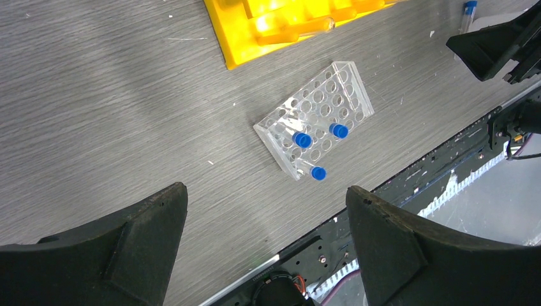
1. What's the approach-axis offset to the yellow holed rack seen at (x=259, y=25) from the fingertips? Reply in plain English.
Projected onto the approach axis, the distance from the fingertips to the yellow holed rack comes to 19.2cm.
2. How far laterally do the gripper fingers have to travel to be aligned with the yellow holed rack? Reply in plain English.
The side-to-side move that centers the gripper on the yellow holed rack is 0.8cm to the left.
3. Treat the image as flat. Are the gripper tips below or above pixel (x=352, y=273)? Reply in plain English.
In the image, the gripper tips are above pixel (x=352, y=273).
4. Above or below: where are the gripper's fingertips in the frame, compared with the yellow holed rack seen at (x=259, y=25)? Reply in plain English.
In the frame, the gripper's fingertips are below the yellow holed rack seen at (x=259, y=25).
